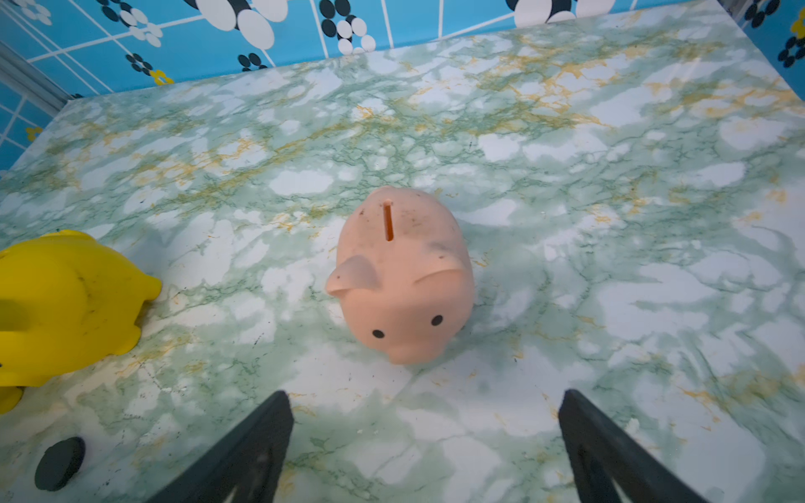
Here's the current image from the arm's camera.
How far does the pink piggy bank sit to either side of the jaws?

left 0.9 cm

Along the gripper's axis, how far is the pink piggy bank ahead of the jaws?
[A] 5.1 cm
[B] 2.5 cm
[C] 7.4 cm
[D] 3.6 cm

C

